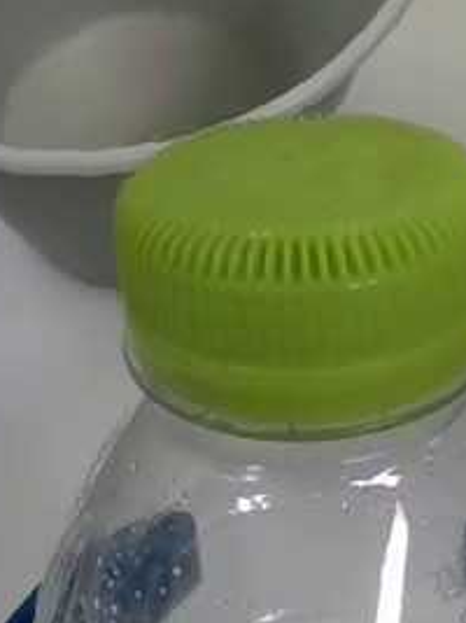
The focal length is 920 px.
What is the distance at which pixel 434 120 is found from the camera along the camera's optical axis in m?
0.48

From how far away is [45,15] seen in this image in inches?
17.46

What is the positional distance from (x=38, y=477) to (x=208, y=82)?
0.673ft

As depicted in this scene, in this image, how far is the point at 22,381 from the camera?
0.44 metres

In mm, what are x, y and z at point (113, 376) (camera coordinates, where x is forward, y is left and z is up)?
(436, 55, -30)

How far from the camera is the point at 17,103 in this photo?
1.487 ft

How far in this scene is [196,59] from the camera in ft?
1.51

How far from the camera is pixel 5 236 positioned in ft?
1.48

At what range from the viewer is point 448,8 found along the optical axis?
0.50 meters

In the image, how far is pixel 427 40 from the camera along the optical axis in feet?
1.61

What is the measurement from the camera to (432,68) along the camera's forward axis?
0.49 metres

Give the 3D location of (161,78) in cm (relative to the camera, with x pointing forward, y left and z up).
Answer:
(45.9, 3.5, 11.7)

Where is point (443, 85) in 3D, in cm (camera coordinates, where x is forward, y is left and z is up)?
(48.5, -11.5, 12.3)
